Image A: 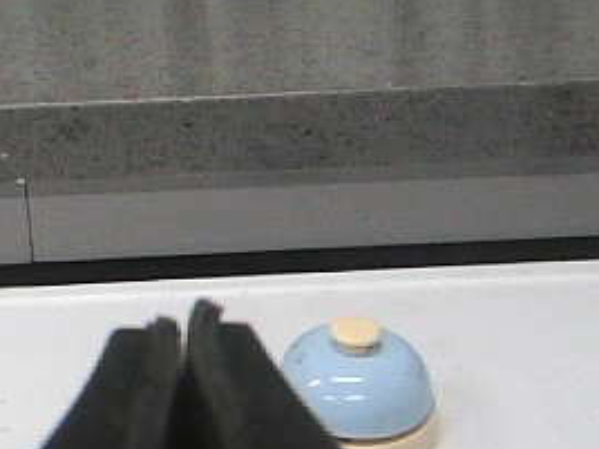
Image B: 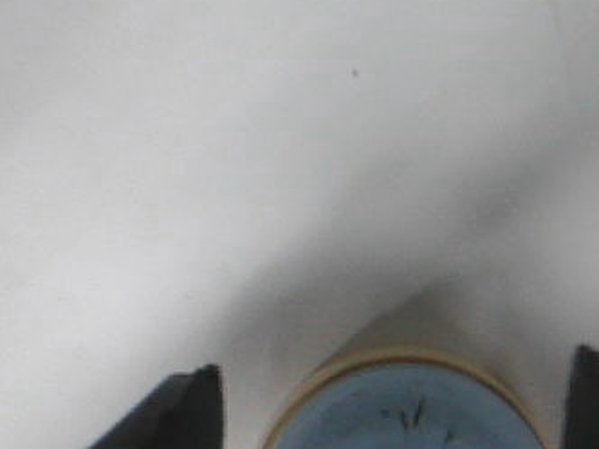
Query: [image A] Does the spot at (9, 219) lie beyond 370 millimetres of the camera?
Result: yep
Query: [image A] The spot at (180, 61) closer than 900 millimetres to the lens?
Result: yep
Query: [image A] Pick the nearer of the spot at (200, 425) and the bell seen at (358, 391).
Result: The spot at (200, 425) is the nearer one.
